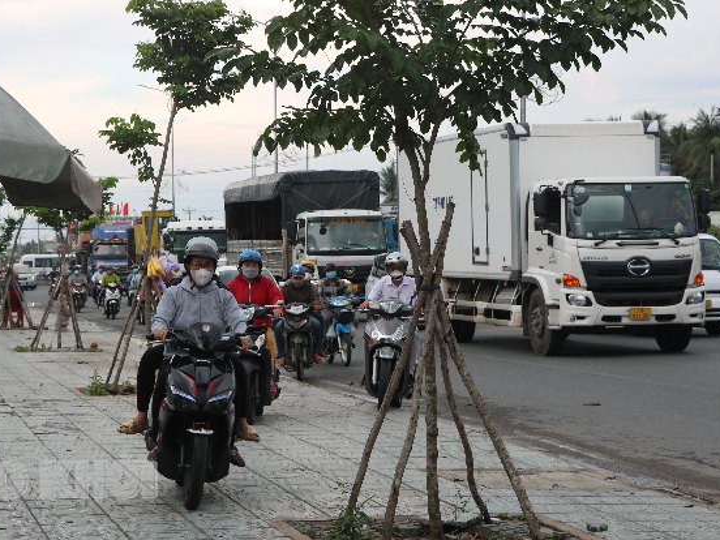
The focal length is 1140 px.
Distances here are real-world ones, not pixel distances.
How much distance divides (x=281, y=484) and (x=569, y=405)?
5.77m

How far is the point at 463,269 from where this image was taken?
820 inches

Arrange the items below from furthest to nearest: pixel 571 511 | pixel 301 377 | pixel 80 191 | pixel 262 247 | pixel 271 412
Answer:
pixel 262 247 > pixel 301 377 > pixel 271 412 > pixel 571 511 > pixel 80 191

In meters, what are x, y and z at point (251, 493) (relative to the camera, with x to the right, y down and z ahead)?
(-0.70, 1.44, 7.38)

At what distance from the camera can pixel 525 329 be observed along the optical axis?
1915 centimetres

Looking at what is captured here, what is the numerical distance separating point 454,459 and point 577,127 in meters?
10.9

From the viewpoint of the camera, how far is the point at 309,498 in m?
7.19

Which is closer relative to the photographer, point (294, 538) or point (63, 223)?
point (294, 538)

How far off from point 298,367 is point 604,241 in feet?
16.9

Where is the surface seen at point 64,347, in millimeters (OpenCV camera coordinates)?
(-5454, 1434, 20970)

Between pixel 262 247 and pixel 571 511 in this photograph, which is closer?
pixel 571 511

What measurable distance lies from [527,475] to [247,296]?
4727mm

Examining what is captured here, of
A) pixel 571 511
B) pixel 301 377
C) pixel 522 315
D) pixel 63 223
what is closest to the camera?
pixel 571 511

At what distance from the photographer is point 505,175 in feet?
61.6

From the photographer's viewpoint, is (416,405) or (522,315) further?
(522,315)

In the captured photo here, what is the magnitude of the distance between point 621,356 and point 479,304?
9.70ft

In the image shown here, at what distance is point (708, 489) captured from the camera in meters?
8.03

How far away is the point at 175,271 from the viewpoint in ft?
74.0

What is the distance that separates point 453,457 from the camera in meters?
8.93

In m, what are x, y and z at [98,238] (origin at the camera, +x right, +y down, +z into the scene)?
(-11.87, -1.45, 51.57)

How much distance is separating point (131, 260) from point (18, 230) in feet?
61.3

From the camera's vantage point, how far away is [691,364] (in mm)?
16736

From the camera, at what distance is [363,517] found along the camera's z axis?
6208 mm
